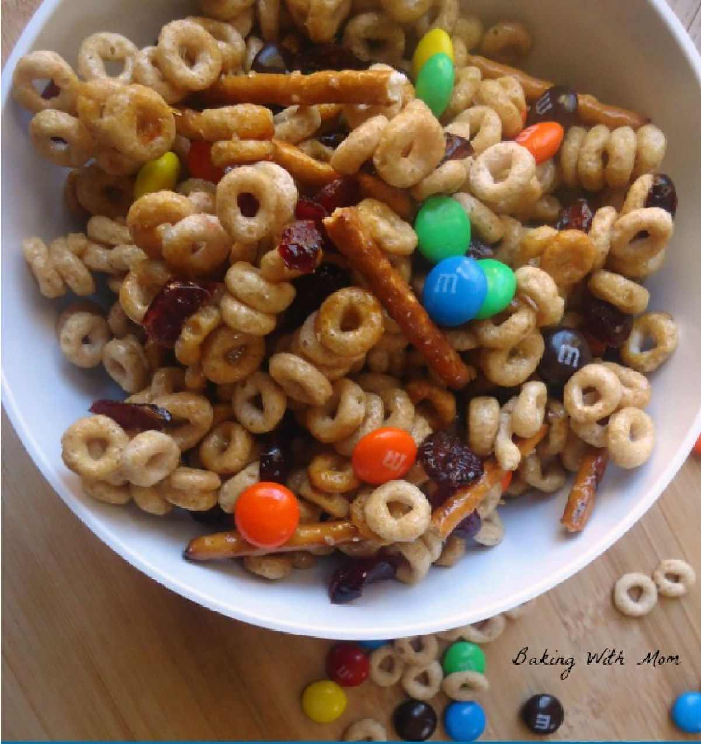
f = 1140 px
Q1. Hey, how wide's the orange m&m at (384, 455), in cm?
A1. Roughly 1.3 cm.

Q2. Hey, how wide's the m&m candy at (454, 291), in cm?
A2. Roughly 1.4 cm.

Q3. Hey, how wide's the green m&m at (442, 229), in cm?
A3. Roughly 1.2 cm.

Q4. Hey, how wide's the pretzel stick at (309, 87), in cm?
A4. Roughly 0.6 cm.

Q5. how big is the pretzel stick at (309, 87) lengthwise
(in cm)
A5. Roughly 3.9 cm.

